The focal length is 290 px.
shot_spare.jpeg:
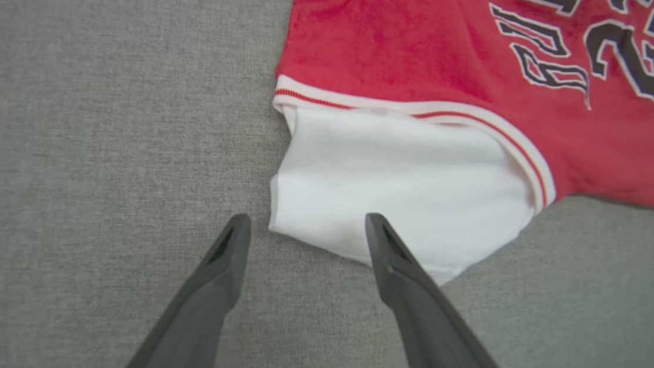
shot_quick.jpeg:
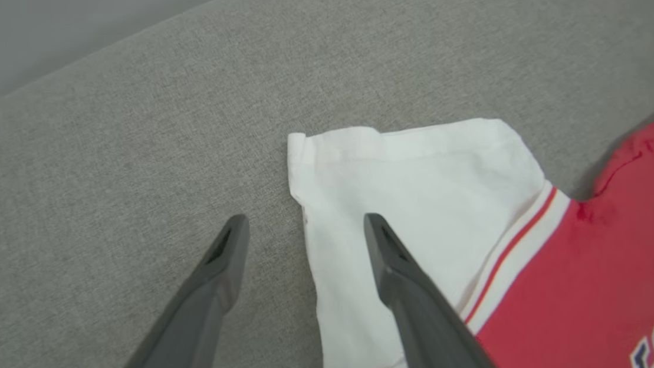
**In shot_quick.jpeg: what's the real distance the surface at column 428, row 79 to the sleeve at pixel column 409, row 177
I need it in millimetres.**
67

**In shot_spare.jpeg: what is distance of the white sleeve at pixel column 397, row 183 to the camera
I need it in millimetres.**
123

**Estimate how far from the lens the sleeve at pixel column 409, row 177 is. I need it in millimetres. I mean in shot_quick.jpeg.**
157

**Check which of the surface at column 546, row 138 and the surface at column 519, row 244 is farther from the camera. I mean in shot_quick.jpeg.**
surface at column 546, row 138

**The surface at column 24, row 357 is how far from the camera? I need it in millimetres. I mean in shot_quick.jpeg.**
115

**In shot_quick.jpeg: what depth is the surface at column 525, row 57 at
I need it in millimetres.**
196

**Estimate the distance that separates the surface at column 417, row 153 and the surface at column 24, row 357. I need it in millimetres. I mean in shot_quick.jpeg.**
217

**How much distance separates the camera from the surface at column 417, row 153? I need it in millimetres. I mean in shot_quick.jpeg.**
161

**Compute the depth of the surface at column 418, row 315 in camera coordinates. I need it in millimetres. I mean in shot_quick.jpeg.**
72

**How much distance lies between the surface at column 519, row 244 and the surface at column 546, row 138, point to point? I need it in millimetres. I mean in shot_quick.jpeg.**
73

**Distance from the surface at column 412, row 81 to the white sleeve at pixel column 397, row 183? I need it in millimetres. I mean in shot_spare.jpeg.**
54

